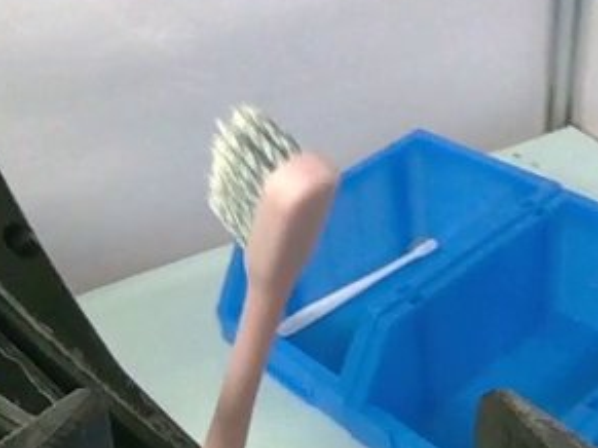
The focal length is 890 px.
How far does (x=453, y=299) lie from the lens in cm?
62.0

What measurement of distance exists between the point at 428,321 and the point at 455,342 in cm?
4.6

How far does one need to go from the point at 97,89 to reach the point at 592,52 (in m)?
0.519

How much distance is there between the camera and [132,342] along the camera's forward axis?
2.498 feet

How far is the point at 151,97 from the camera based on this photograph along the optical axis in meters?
0.829

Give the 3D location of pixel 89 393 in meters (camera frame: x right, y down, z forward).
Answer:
(-0.033, 0.027, 0.137)

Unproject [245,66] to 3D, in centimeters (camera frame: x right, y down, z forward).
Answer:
(-5.1, -14.7, 85.3)

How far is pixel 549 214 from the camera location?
0.668 meters

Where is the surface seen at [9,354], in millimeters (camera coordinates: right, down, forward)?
(-65, 29, 196)

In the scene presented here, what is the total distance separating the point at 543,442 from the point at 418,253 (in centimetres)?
70.1

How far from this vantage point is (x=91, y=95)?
2.639 feet

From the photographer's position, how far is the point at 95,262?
885 mm

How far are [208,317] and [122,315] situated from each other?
0.081m

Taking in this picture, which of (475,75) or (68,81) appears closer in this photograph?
(68,81)

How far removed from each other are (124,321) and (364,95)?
0.340 metres

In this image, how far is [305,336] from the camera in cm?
73.7

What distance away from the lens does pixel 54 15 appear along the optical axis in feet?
2.491

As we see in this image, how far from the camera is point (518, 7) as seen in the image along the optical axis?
3.110ft

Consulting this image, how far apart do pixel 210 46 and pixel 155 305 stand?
9.58 inches

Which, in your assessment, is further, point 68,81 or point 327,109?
point 327,109

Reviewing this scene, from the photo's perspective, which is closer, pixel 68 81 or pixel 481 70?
pixel 68 81
